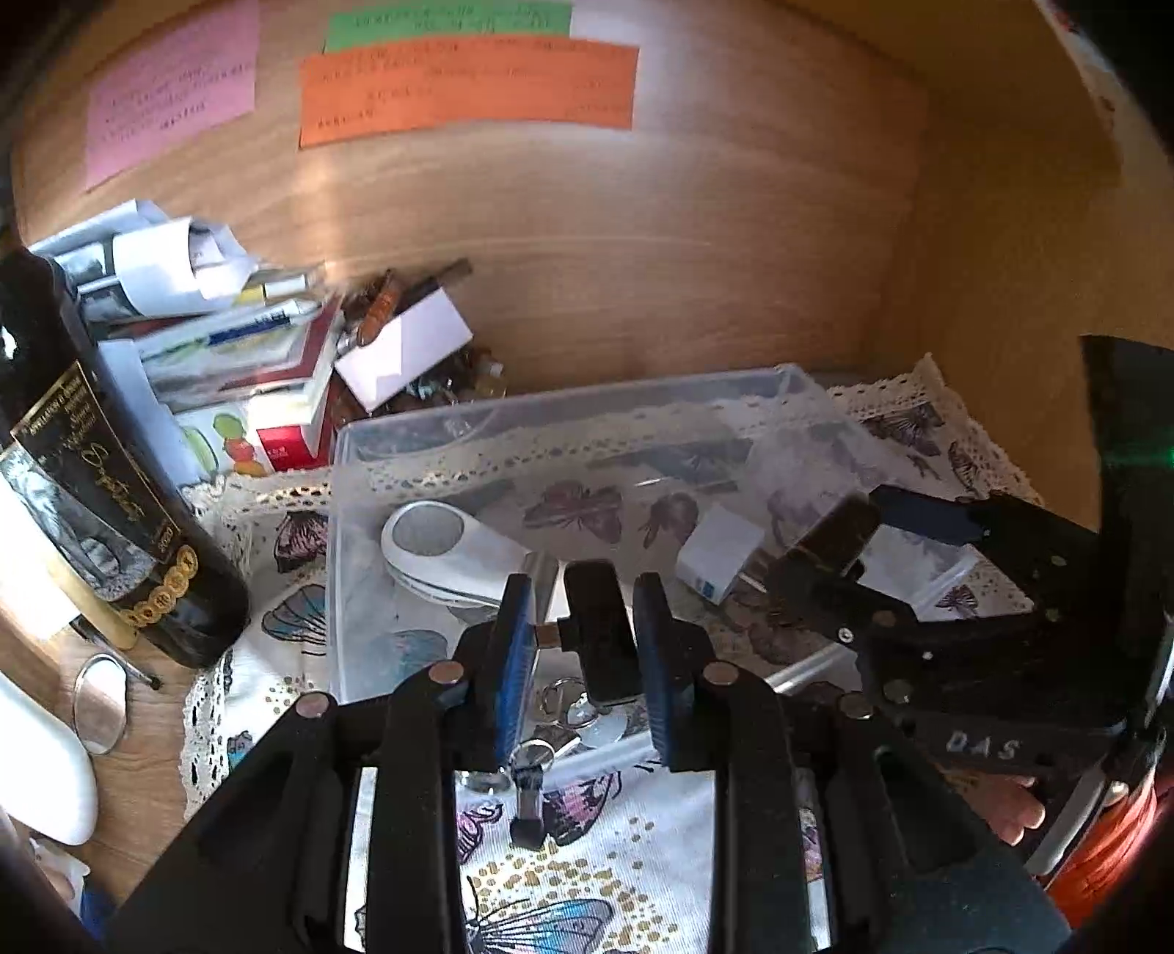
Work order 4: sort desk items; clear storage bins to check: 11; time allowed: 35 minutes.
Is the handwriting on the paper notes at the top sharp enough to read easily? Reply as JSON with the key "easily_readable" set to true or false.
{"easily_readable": false}
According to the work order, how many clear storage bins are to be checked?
The work order says 11 clear storage bins are to be checked.
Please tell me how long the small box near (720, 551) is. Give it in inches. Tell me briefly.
Taking its longest dimension, the small box near (720, 551) measures about 1.6 inches.
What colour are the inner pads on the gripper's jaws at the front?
Blue
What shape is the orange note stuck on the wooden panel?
The orange note is a long rectangle.
